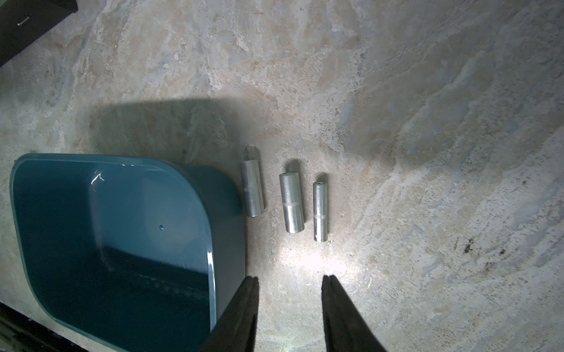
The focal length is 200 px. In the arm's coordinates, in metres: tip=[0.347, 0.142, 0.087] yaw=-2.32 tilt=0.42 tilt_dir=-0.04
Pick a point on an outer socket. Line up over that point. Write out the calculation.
Outer socket: at (292, 206)
Spot straight below the gripper: (311, 224)
Error right in the image ≈ -0.014 m
Error up in the image ≈ 0.017 m
Image right, in the arm's axes = (cos(yaw), sin(yaw)) = (cos(-2.32), sin(-2.32)) = (-0.681, -0.732)
Image up, in the arm's axes = (-sin(yaw), cos(yaw)) = (0.732, -0.681)
Move = error right × image right + error up × image up = -0.014 × (-0.681, -0.732) + 0.017 × (0.732, -0.681) = (0.022, -0.001) m
Target = tip + move = (0.347, 0.142) + (0.022, -0.001) = (0.369, 0.141) m
Distance to move = √(0.022² + (-0.001)²) = 0.022 m
Lined up to begin with (within 0.02 m)? 0.022 ≥ 0.02, so no
